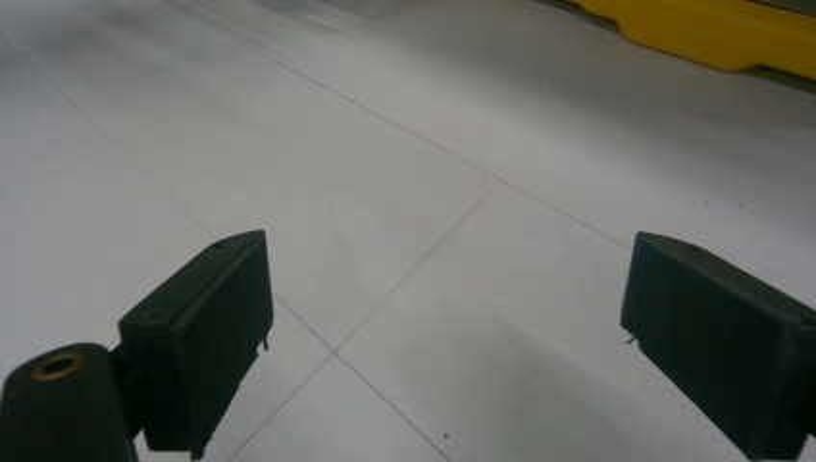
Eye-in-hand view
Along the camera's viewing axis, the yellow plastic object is 184 millimeters out.
